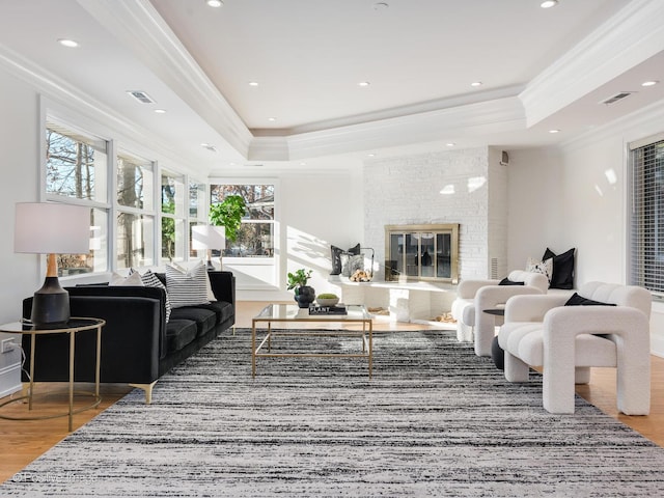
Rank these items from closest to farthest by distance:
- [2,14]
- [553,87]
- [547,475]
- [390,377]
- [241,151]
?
[547,475] → [2,14] → [390,377] → [553,87] → [241,151]

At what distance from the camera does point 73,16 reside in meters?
2.97

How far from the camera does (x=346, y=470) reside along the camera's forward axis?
2.37 meters

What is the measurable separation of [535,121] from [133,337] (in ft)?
14.7

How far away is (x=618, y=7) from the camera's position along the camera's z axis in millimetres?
3654

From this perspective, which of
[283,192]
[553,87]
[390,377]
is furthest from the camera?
[283,192]

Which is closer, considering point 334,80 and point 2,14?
point 2,14

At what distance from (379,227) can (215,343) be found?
11.0 ft

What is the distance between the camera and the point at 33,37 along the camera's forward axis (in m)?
3.30

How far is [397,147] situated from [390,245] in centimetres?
153

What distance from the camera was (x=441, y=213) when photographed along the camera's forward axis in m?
7.13

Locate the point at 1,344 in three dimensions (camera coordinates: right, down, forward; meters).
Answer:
(-2.27, 0.66, 3.58)

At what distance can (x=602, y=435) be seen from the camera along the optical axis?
2.85 metres

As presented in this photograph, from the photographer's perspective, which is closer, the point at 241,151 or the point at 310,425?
the point at 310,425

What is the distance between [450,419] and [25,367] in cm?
285

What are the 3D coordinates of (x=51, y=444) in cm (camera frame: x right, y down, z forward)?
(-146, 102, 271)

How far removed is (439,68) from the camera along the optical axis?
4980 mm

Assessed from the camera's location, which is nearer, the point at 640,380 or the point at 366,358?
the point at 640,380

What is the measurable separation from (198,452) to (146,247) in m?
4.44

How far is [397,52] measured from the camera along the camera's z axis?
4539 mm

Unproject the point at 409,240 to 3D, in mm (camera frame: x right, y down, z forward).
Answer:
(1108, -126, 7469)

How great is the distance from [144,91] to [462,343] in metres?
3.87

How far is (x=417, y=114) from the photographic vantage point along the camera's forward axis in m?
6.41
